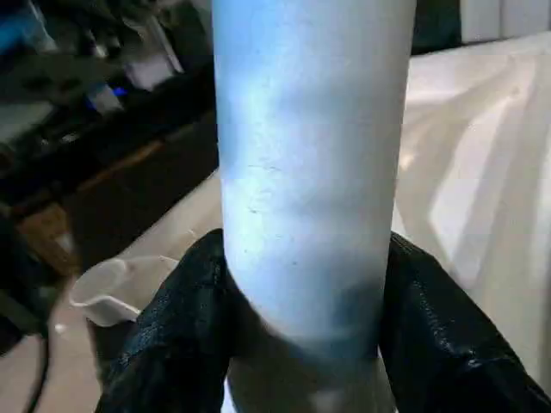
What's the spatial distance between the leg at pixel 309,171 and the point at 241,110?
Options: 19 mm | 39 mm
19 mm
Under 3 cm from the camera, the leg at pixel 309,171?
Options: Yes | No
No
